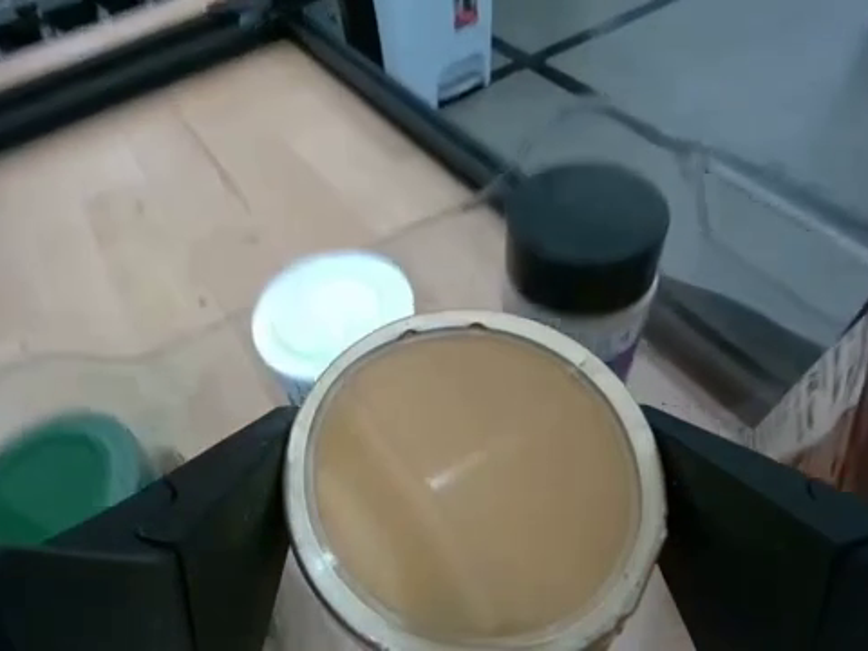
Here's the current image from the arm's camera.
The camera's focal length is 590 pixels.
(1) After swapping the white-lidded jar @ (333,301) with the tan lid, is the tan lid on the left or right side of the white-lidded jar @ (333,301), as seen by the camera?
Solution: Left
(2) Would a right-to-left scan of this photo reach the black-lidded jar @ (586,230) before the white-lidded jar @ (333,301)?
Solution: Yes
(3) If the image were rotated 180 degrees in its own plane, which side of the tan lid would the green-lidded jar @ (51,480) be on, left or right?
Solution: Right
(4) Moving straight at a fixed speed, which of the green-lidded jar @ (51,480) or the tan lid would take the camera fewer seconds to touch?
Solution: The tan lid
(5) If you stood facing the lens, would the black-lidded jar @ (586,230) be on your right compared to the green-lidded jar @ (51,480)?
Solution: No
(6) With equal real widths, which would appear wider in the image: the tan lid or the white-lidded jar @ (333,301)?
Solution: The tan lid
